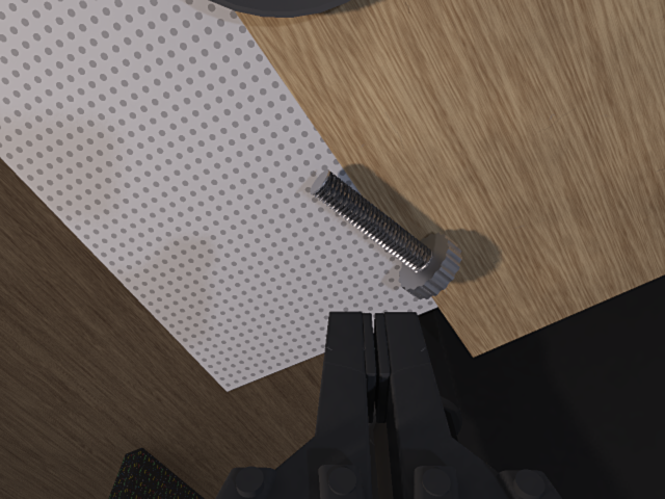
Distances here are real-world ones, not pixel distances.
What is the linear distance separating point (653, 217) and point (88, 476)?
231.1 centimetres

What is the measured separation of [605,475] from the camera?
485 millimetres

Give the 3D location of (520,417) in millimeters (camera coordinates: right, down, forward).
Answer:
(216, 193, 574)

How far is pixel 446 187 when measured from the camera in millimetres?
347

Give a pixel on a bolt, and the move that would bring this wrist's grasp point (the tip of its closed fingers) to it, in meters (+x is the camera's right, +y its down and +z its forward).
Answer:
[419,258], offset (0.049, -0.016, 0.216)

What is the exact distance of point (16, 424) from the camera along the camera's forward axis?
187.6 cm

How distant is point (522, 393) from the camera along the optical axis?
596 millimetres

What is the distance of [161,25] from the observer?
0.290 metres

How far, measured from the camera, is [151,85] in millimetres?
308

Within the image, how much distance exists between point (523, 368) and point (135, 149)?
0.516m

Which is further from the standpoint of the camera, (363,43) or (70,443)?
(70,443)

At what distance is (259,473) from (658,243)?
15.38 inches

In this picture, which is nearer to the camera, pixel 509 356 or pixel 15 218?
pixel 509 356

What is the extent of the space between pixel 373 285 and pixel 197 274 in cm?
13.7

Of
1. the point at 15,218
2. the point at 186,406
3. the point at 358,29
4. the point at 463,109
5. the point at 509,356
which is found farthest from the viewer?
the point at 186,406

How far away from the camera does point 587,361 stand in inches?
23.06

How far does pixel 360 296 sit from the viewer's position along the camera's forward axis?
15.74 inches

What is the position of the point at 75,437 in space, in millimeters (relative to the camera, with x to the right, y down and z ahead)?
(-990, 722, 1919)
